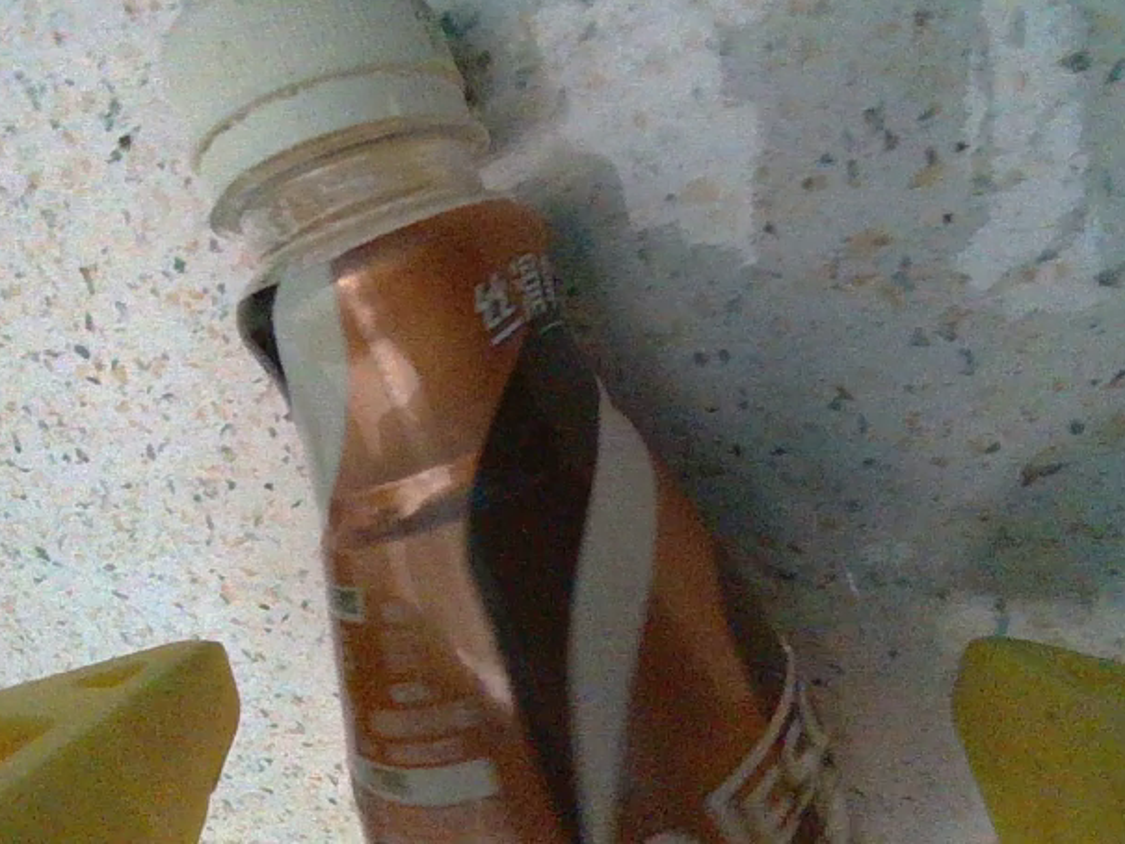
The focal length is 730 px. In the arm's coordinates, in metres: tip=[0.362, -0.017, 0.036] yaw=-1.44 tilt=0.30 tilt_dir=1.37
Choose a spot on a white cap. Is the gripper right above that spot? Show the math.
White cap: at (304, 52)
Spot straight below the gripper: (591, 675)
Offset right in the image ≈ -0.027 m
Offset up in the image ≈ 0.072 m
Image right, in the arm's axes = (cos(yaw), sin(yaw)) = (cos(-1.44), sin(-1.44)) = (0.130, -0.991)
Image up, in the arm's axes = (-sin(yaw), cos(yaw)) = (0.991, 0.130)
Move = offset right × image right + offset up × image up = -0.027 × (0.130, -0.991) + 0.072 × (0.991, 0.130) = (0.068, 0.036) m
Target = tip + move = (0.362, -0.017) + (0.068, 0.036) = (0.430, 0.019) m
Length of the move = √(0.068² + 0.036²) = 0.077 m
Lined up (within 0.02 m)? 0.077 ≥ 0.02, so no
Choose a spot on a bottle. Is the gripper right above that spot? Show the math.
Bottle: at (551, 686)
Spot straight below the gripper: (591, 675)
Offset right in the image ≈ 0.002 m
Offset up in the image ≈ 0.013 m
Image right, in the arm's axes = (cos(yaw), sin(yaw)) = (cos(-1.44), sin(-1.44)) = (0.130, -0.991)
Image up, in the arm's axes = (-sin(yaw), cos(yaw)) = (0.991, 0.130)
Move = offset right × image right + offset up × image up = 0.002 × (0.130, -0.991) + 0.013 × (0.991, 0.130) = (0.013, 0.000) m
Target = tip + move = (0.362, -0.017) + (0.013, 0.000) = (0.375, -0.017) m
Length of the move = √(0.013² + 0.000²) = 0.013 m
Lined up (within 0.02 m)? 0.013 < 0.02, so yes
